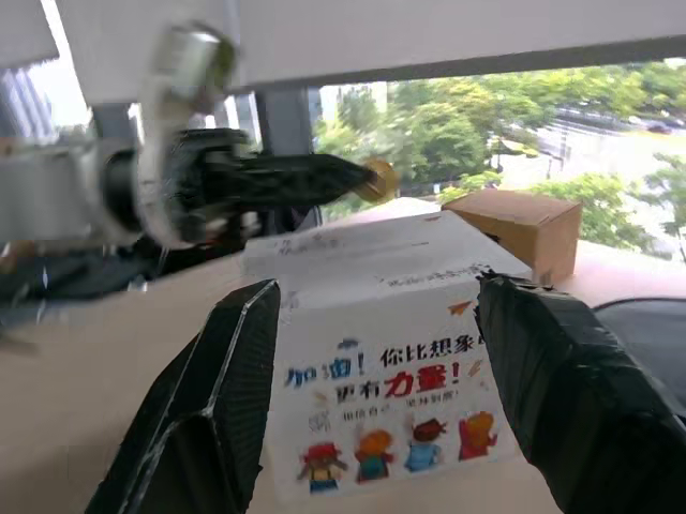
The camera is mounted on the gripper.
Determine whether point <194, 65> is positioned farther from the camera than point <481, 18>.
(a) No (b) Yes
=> a
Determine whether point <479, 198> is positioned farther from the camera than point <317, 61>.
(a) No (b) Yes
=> a
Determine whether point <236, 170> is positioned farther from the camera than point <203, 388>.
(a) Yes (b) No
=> a
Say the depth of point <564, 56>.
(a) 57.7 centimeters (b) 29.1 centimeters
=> a
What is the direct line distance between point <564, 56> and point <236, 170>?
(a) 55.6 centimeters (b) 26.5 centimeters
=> a
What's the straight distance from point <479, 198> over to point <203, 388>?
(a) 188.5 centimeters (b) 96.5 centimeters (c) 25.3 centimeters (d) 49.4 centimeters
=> d
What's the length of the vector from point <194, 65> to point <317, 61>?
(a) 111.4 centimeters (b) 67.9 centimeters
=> b
